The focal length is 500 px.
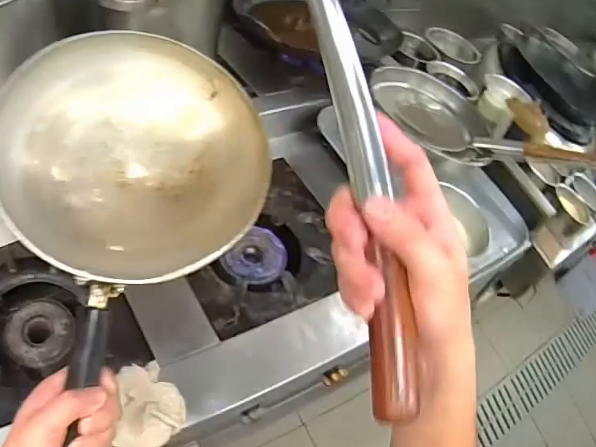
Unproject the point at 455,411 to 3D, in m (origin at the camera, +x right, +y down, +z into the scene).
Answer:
(0.113, 0.117, 0.306)

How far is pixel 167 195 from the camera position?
516mm

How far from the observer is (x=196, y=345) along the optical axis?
82.5 centimetres

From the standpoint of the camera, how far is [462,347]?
0.292 meters

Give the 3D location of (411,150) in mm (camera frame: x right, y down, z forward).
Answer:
(74, -47, 310)

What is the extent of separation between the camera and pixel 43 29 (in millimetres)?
659

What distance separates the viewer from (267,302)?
0.799m

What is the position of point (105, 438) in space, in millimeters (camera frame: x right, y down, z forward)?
(-141, 165, 332)

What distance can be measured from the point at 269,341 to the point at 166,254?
1.192ft

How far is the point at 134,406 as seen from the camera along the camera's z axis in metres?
0.595

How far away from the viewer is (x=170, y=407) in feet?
2.008

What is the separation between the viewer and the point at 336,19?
32.3cm

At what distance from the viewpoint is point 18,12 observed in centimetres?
60.6
